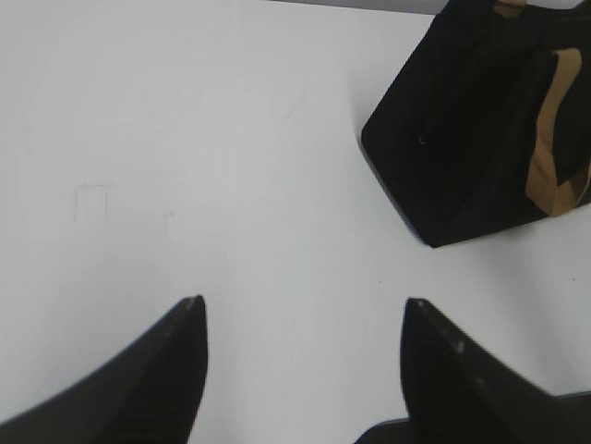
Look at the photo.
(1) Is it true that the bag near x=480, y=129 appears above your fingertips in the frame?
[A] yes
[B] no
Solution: [A]
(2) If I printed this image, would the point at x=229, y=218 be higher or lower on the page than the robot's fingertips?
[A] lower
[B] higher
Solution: [B]
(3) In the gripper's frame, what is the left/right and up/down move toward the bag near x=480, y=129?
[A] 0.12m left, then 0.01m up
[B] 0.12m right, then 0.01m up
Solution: [B]
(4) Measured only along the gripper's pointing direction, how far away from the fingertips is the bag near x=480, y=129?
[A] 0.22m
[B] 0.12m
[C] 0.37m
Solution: [A]
